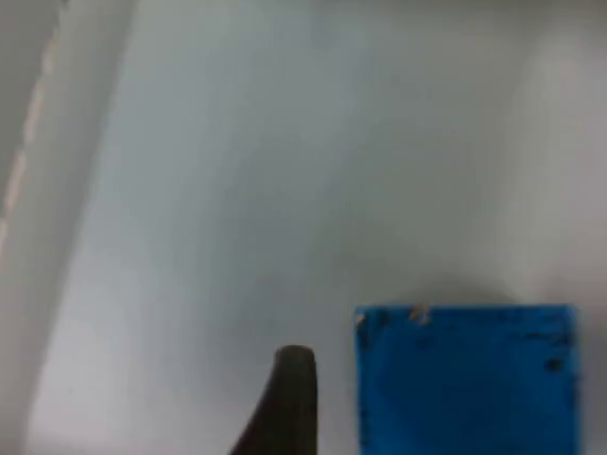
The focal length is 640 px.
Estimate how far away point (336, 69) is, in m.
0.22
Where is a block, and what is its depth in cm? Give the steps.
Position in the image: (463, 381)
Endpoints: (356, 380), (578, 380)
Apparent size = 578 - 356 = 222 px
True size: about 5.3 cm
Distance from the camera = focal length * true size / apparent size = 640 * 5.3 / 222 = 15.3 cm
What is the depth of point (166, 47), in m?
0.23
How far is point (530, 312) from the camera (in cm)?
15.9
